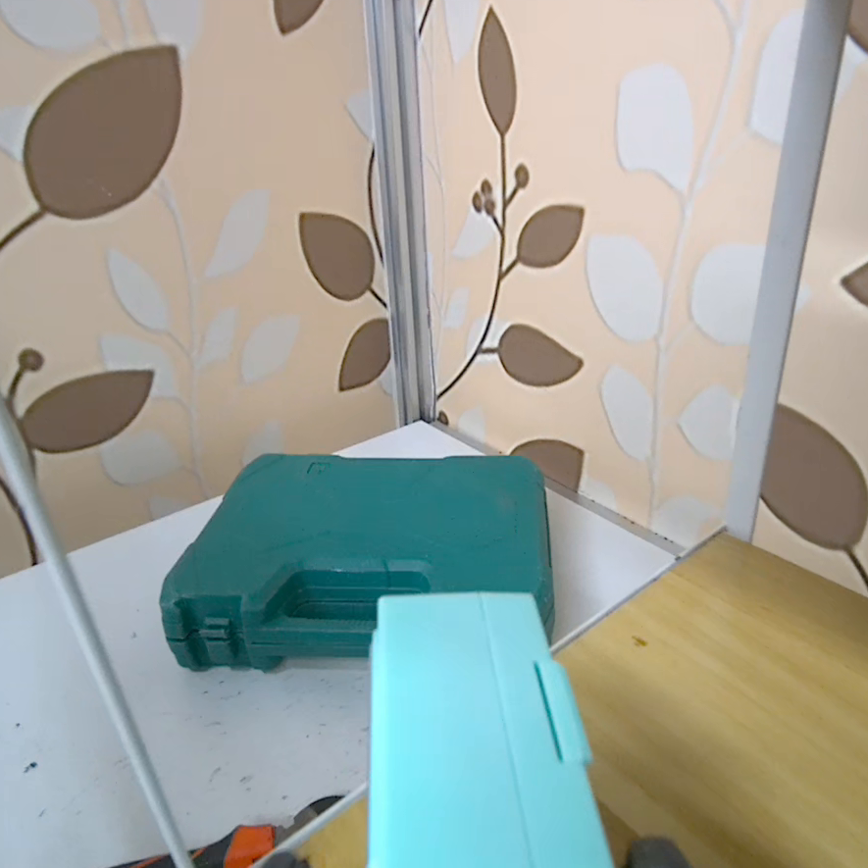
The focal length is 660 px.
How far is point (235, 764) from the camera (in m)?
0.37
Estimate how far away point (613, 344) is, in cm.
54.0
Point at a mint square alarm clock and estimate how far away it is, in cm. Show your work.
Location: (479, 836)
Opposite edges: (368, 852), (610, 856)
Span in pixels = √((610 - 368)² + (856 - 852)²) = 242 px
True span ≈ 3.0 cm
Depth = focal length × true span / span in pixels = 660 × 3.0 / 242 = 8.2 cm
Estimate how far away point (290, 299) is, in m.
0.66
